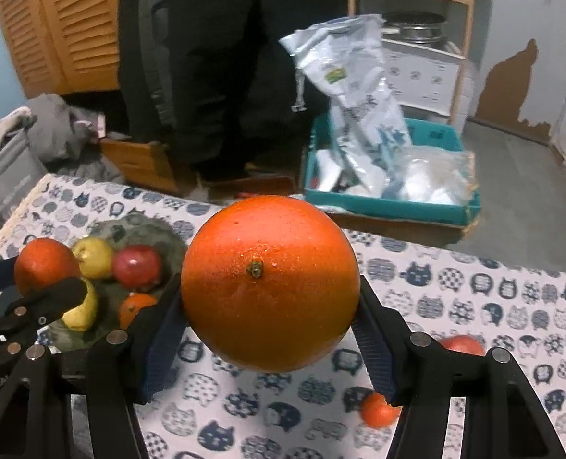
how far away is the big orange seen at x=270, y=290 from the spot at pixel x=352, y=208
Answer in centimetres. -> Around 45.5 centimetres
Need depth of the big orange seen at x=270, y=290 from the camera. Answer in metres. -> Around 0.089 metres
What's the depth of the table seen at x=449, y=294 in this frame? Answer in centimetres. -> Around 36.1 centimetres
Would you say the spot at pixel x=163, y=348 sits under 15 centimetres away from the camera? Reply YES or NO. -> YES
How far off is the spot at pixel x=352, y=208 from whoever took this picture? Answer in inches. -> Around 20.5 inches
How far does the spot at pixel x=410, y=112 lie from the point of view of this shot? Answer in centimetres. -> Around 66.2 centimetres
